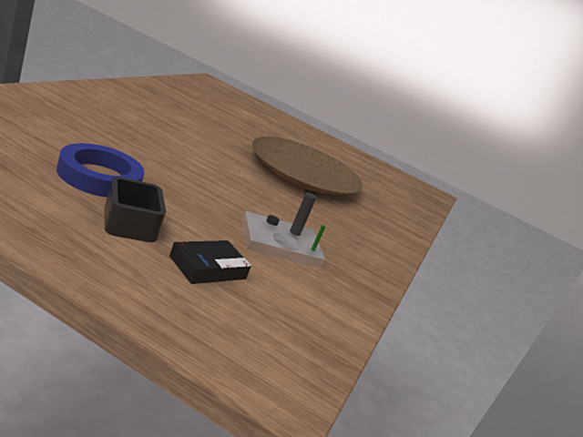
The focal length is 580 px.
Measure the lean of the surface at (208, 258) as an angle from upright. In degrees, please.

90

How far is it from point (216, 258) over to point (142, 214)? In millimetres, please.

99

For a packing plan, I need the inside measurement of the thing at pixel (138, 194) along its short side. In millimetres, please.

50

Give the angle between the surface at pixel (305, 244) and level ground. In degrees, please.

0

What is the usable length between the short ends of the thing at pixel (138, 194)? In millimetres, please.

67

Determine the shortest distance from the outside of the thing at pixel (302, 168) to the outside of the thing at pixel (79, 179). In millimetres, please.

263

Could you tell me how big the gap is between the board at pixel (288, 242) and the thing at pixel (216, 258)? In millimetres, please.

45

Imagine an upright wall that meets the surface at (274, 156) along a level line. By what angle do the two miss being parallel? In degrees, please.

88

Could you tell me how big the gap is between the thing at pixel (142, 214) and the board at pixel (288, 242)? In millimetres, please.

122

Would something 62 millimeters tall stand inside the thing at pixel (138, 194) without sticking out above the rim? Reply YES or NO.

NO

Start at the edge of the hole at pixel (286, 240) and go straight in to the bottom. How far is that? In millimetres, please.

12

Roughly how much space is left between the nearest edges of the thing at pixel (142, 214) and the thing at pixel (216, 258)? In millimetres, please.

31

